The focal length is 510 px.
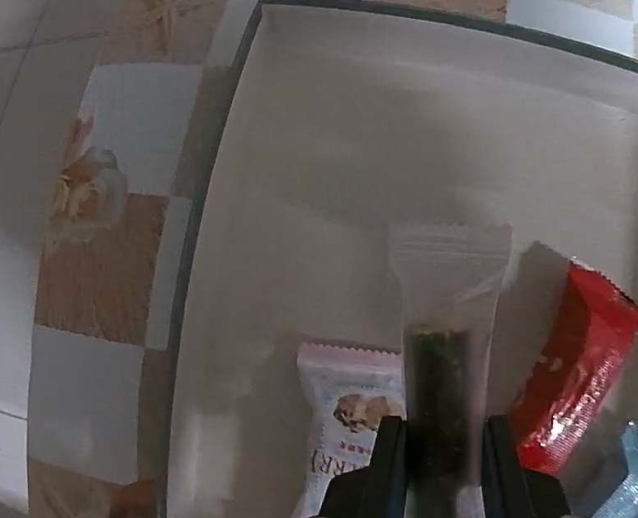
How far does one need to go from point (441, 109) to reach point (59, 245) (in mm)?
176

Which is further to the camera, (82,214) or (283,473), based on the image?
(82,214)

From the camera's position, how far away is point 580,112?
191mm

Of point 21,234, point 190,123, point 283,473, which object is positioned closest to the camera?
point 283,473

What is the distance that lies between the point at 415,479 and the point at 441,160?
12.7cm

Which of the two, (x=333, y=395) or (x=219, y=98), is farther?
(x=219, y=98)

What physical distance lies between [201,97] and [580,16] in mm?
178

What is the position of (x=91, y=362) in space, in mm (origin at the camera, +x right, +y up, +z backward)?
(-101, -41, -202)

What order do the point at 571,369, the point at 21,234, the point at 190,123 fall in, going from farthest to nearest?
the point at 21,234 > the point at 190,123 > the point at 571,369

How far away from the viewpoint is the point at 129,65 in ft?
0.725

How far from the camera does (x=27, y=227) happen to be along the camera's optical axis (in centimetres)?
82.1

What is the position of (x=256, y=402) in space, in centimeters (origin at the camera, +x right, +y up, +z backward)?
(-2.5, -5.3, -18.8)

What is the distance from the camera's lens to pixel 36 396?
0.203 metres

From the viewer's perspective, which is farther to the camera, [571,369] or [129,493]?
[129,493]

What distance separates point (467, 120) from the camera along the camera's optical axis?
0.641 ft

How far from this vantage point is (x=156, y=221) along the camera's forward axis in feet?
0.678

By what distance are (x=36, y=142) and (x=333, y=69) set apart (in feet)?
2.808

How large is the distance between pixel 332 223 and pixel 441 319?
0.092 m

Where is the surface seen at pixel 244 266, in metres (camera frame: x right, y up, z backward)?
(-0.029, -0.002, -0.197)

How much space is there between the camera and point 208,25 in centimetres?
21.9

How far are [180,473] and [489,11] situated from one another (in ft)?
0.776

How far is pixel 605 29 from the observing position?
197mm

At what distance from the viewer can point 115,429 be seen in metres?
0.196
